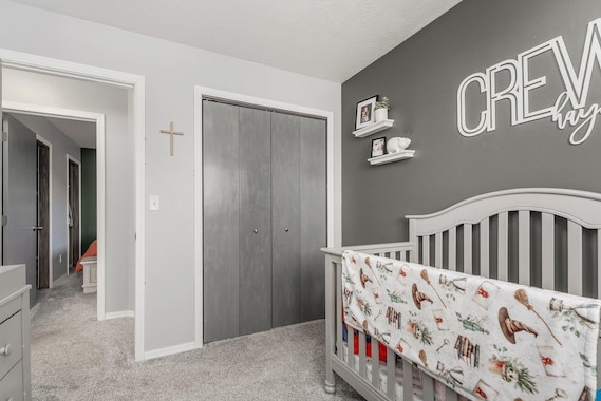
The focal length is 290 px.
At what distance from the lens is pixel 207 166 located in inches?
88.6

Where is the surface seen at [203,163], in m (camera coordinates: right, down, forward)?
(-0.76, -0.29, 2.23)

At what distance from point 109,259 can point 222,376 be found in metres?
1.76

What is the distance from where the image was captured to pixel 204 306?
7.25 feet

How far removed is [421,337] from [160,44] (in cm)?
244

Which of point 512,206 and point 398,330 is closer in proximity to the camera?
point 398,330

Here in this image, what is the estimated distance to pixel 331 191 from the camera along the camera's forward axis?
2778mm

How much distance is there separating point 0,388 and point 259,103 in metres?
2.21

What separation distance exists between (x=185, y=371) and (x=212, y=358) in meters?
0.21

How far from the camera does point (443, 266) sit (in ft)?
6.06

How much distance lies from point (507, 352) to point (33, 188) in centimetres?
437

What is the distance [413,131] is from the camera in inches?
82.6

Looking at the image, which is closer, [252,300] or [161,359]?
[161,359]

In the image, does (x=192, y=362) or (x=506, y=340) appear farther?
(x=192, y=362)

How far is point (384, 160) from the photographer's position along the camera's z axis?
2.24 m

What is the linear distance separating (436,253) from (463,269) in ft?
0.55

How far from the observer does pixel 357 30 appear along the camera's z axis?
2.05 metres

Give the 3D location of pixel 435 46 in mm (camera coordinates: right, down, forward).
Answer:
(889, -1012, 1956)

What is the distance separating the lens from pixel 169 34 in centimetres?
205

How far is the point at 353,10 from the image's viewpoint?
184 cm

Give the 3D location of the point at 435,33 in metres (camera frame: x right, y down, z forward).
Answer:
(0.89, -1.10, 1.95)

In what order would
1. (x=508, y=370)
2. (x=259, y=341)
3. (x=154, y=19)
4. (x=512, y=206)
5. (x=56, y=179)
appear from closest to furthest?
(x=508, y=370)
(x=512, y=206)
(x=154, y=19)
(x=259, y=341)
(x=56, y=179)

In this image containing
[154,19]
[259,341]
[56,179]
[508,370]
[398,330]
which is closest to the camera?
[508,370]
